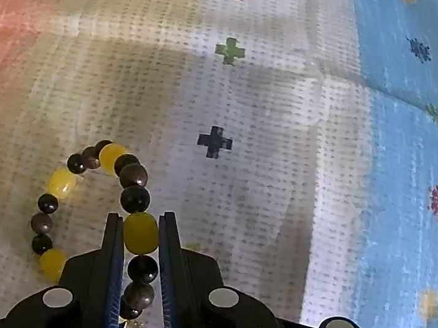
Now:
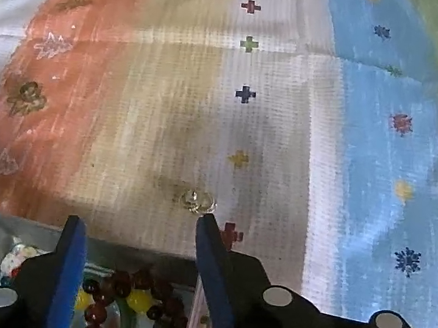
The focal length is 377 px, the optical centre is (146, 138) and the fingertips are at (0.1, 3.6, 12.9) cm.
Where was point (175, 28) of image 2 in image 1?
[114, 14]
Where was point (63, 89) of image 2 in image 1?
out of view
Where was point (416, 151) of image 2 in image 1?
out of view
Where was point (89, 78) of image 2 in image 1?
out of view
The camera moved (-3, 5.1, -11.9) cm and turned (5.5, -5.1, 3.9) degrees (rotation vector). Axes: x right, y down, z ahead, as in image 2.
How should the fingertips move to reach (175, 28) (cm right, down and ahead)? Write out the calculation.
In image 1: (114, 14)
Lens distortion: small
Without the rotation = (114, 14) rotated by (-5.5, 5.1, -3.9) degrees = (141, 55)
Disparity in x = 141 - 175 = -34 px
Pixels from centre = 141 - 146 = -5 px
Depth = (focal length · move right - pixels from centre · move ahead) / disparity = (377 · (-3) - (-5) · (-11.9)) / (-34) = (-1131 - 59.5) / (-34) = -1190.5 / (-34) = 35.0 cm
Right of the camera ≈ 2.8 cm
Down from the camera ≈ -10.6 cm
Offset = (right, down, depth) - fingertips = (2.8, -10.6, 35.0) - (0.1, 3.6, 12.9) = (2.7, -14.2, 22.1) cm
Is that point where the fingertips would close? no
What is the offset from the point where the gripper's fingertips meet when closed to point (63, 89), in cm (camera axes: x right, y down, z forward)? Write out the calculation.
In image 1: out of view, so can't triangulate
Depth ≈ 32.9 cm
Right of the camera ≈ -7.5 cm
Down from the camera ≈ -4.4 cm
Offset = (right, down, depth) - fingertips = (-7.5, -4.4, 32.9) - (0.1, 3.6, 12.9) = (-7.6, -8.0, 20.0) cm
Is that point where the fingertips would close? no
